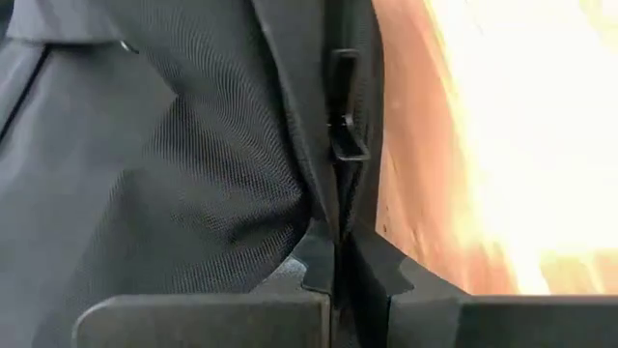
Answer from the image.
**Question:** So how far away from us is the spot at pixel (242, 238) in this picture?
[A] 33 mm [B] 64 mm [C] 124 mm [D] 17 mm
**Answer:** C

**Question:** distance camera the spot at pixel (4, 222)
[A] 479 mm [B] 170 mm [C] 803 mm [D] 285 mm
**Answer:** B

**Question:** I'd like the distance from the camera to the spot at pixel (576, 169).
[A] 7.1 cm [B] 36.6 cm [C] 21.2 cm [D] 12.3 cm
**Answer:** D

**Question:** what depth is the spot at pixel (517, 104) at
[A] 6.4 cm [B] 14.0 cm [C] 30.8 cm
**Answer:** B

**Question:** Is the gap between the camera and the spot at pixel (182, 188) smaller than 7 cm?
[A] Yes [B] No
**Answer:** B

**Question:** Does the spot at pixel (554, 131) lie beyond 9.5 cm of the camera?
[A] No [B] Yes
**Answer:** B

